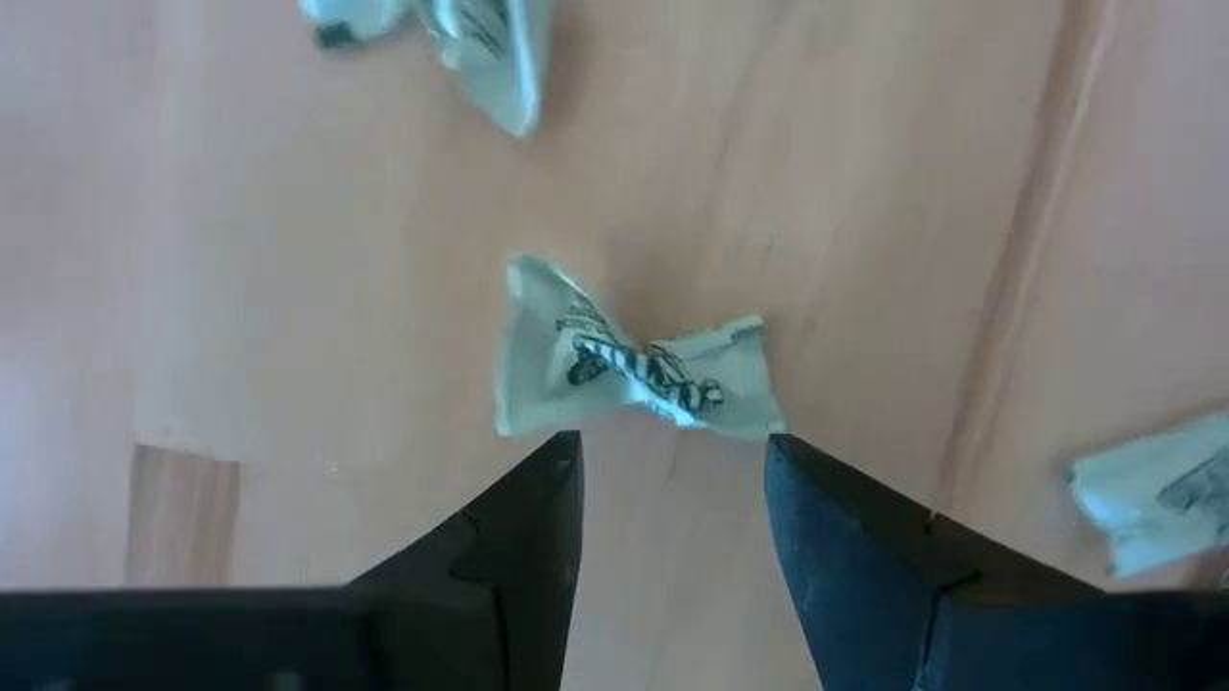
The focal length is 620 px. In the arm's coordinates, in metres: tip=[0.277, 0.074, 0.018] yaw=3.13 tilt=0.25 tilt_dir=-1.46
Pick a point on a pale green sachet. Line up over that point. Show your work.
Pale green sachet: at (578, 371)
Spot straight below the gripper: (673, 440)
Gap right in the picture ~ -0.018 m
Gap up in the picture ~ 0.015 m
Picture right, in the arm's axes = (cos(yaw), sin(yaw)) = (cos(3.13), sin(3.13)) = (-1.000, 0.012)
Picture up, in the arm's axes = (-sin(yaw), cos(yaw)) = (-0.012, -1.000)
Move = gap right * picture right + gap up * picture up = -0.018 * (-1.000, 0.012) + 0.015 * (-0.012, -1.000) = (0.018, -0.015) m
Target = tip + move = (0.277, 0.074) + (0.018, -0.015) = (0.295, 0.059) m
Length of the move = sqrt(0.018**2 + (-0.015)**2) = 0.023 m
Already lined up (within 0.02 m)? 0.023 >= 0.02, so no
